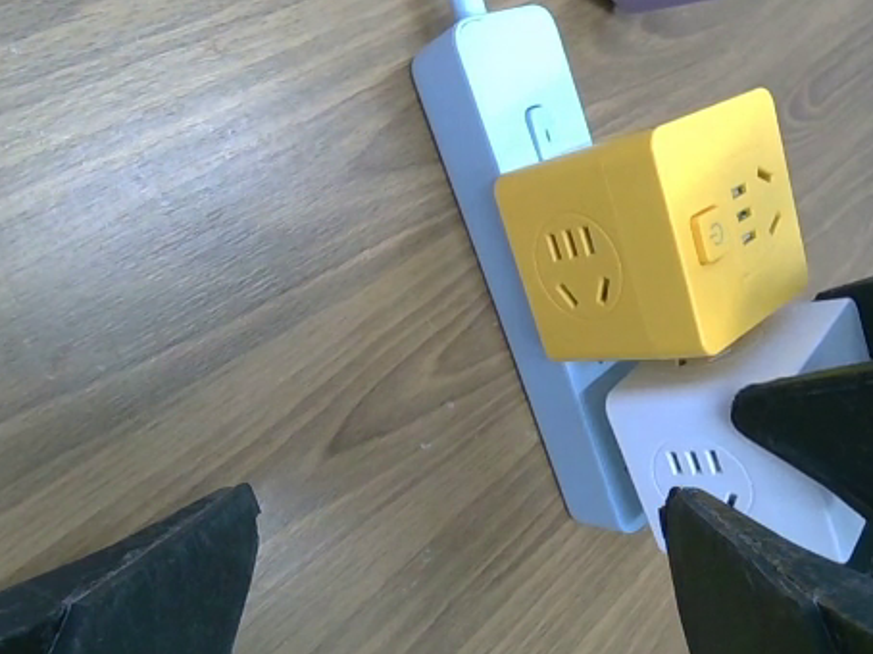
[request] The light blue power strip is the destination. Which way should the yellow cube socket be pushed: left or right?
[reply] Left
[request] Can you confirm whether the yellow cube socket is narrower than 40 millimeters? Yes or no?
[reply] No
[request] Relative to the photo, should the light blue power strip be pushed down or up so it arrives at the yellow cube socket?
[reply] Down
